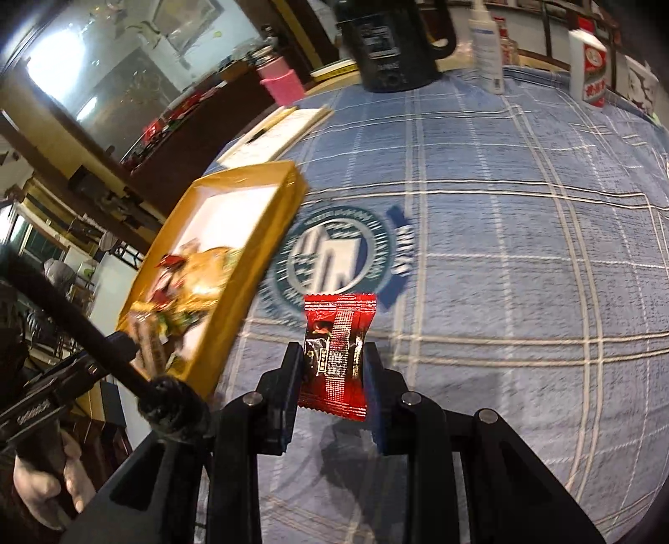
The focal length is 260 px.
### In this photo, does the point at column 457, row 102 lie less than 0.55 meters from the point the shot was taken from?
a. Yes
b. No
a.

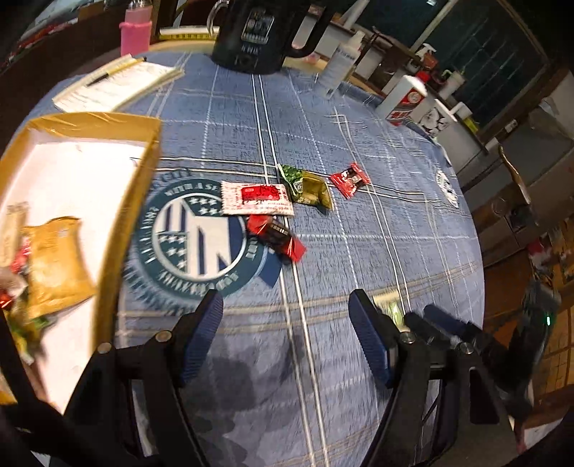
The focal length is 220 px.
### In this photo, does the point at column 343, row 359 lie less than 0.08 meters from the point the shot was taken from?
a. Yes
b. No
b.

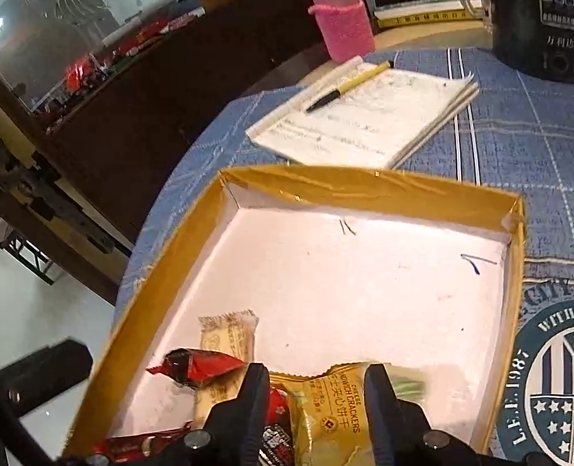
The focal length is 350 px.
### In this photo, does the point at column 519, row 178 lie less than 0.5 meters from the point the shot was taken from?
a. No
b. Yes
b.

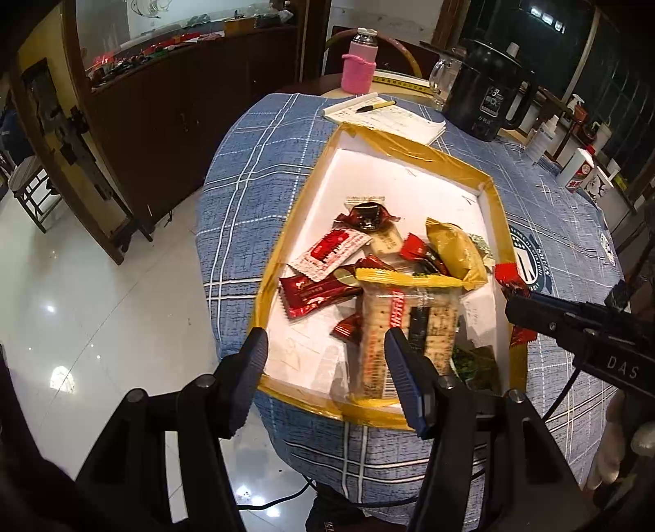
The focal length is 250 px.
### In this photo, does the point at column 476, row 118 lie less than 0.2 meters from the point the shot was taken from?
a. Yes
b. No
b.

